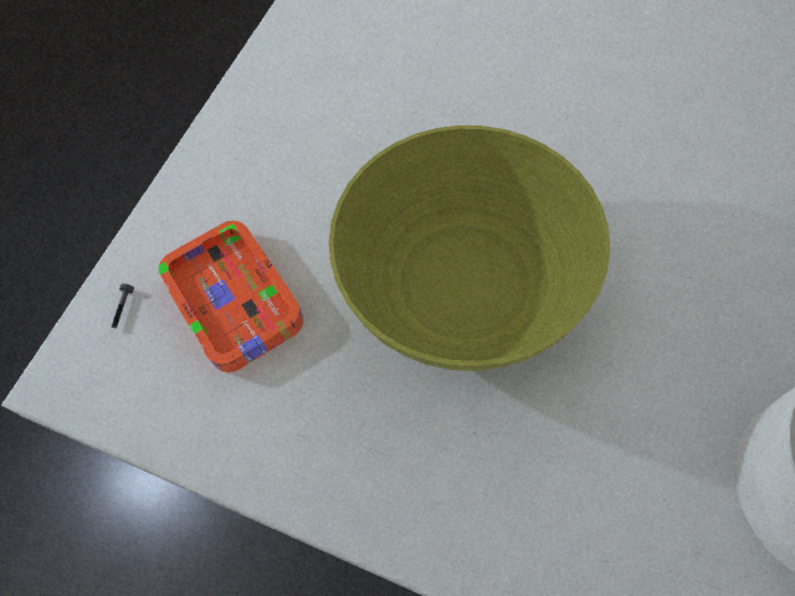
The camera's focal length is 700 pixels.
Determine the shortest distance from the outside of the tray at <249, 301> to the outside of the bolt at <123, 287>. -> 0.9 inches
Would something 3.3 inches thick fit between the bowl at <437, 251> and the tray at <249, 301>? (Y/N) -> N
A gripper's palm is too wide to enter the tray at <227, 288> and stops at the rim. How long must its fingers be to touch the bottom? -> 0.4 inches
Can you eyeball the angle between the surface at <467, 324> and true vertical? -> 86°
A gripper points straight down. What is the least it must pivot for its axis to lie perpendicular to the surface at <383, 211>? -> 57°
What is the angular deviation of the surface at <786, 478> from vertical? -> 0°
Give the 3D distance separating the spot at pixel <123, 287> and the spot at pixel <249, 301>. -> 3.6 inches
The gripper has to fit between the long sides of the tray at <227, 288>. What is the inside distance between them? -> 2.2 inches
